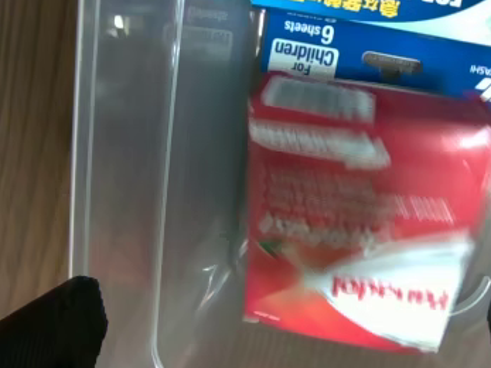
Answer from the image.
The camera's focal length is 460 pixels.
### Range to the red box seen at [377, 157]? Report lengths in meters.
0.131 m.

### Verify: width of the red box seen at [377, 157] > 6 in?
no

